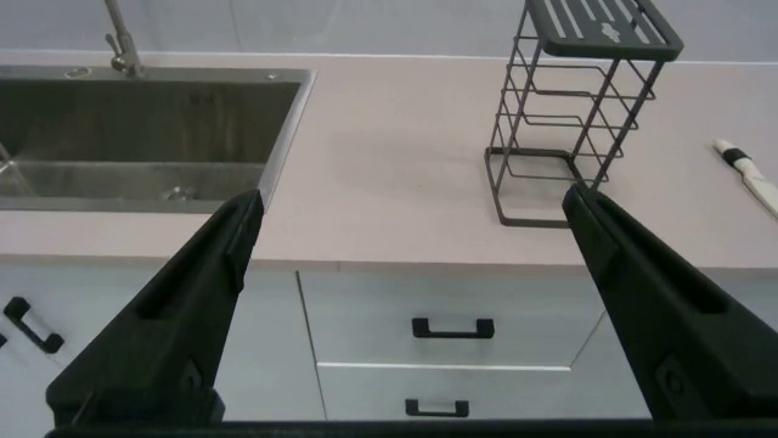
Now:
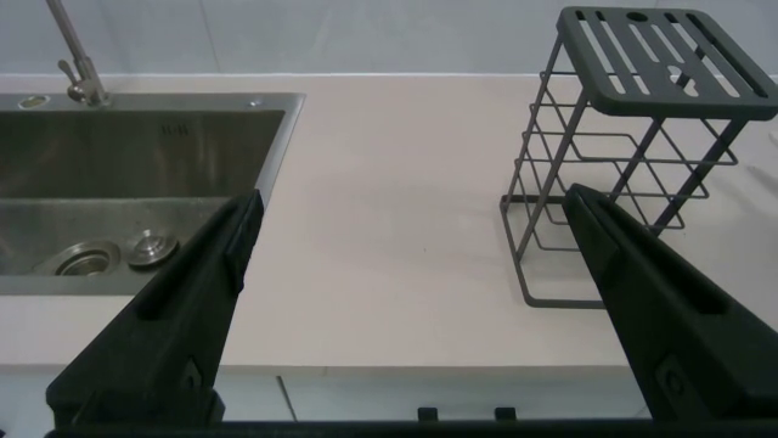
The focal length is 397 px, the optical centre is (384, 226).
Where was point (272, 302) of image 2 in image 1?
[295, 219]
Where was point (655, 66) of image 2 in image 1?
[592, 23]
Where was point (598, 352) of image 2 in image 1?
[560, 257]
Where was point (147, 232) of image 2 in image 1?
[177, 189]
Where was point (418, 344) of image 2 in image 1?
[412, 248]
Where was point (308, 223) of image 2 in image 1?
[322, 165]
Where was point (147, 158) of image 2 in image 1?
[176, 125]
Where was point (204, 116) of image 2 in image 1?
[229, 87]
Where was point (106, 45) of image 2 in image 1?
[141, 26]
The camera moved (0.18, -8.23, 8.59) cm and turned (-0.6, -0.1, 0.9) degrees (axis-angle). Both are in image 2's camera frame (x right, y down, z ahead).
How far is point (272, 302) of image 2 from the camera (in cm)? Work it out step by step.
Match in image 1: (295, 219)
Lens distortion: small
With the camera's turn undone = (295, 219) rotated by (0.6, 0.1, -0.9) degrees = (296, 216)
Disparity in y = 216 - 302 = -86 px
Pixels from centre = 216 - 226 = -10 px
Depth = (focal length * move down - pixels from centre * move ahead) / disparity = (397 * (-8.23) - (-10) * 8.59) / (-86) = (-3267.31 - (-85.9)) / (-86) = -3181.41 / (-86) = 37.0 cm
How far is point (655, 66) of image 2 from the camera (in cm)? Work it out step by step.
Match in image 1: (592, 23)
Lens distortion: small
With the camera's turn undone = (592, 23) rotated by (0.6, 0.1, -0.9) degrees = (591, 14)
Disparity in x = 591 - 655 = -64 px
Pixels from centre = 591 - 384 = 207 px
Depth = (focal length * move right - pixels from centre * move ahead) / disparity = (397 * 0.18 - 207 * 8.59) / (-64) = (71.46 - 1778.13) / (-64) = -1706.67 / (-64) = 26.7 cm
